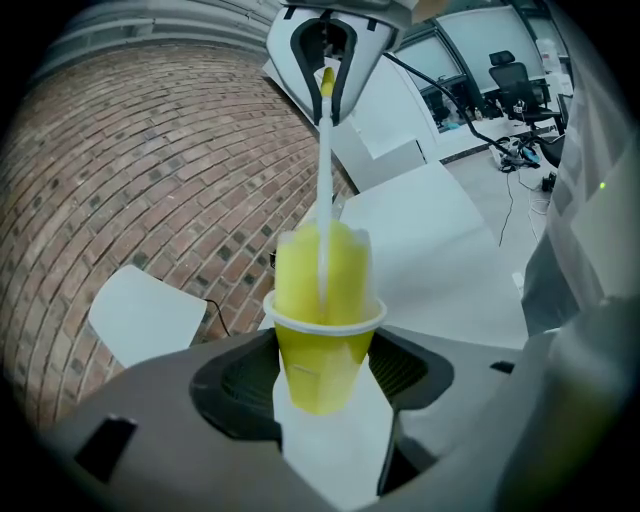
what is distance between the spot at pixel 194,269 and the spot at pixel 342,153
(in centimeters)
121.8
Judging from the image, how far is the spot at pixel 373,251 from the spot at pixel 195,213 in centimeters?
53.6
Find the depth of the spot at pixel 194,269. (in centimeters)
35.8
